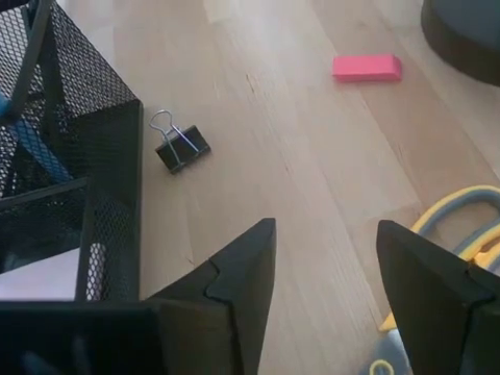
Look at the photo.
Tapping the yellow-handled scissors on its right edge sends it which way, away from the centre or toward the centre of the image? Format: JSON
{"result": "toward the centre"}

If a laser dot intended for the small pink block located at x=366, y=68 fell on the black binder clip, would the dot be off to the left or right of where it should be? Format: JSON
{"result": "left"}

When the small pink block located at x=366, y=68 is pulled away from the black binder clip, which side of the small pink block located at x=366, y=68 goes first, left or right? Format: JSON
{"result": "right"}

